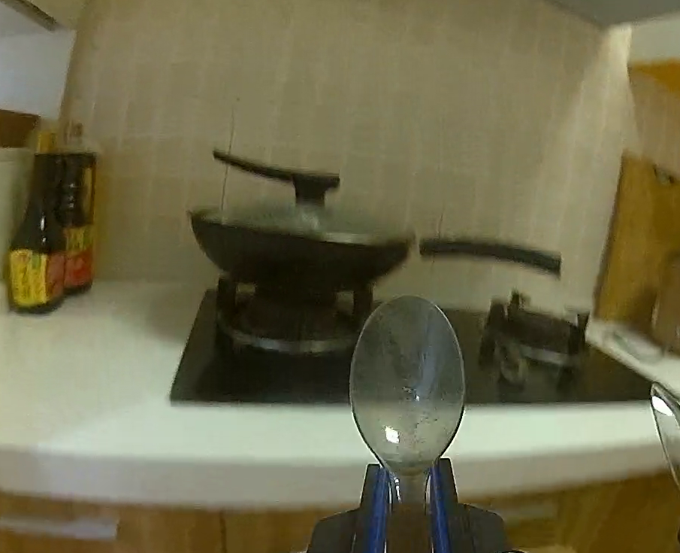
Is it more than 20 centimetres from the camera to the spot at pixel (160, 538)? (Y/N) Y
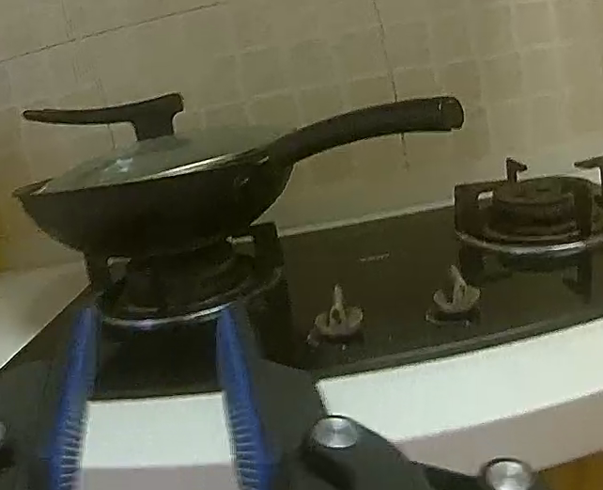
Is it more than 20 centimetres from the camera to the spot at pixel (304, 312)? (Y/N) Y
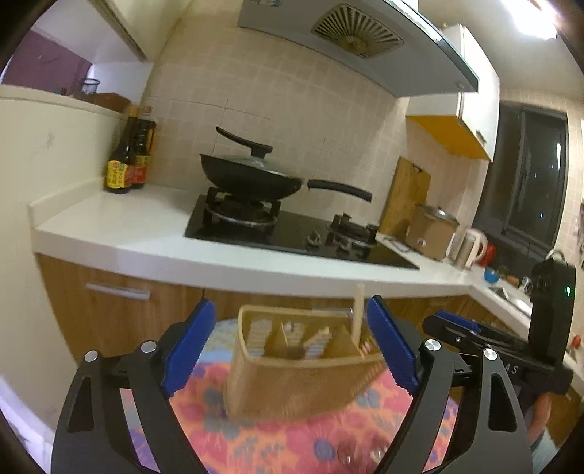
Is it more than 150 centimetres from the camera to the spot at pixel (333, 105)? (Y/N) N
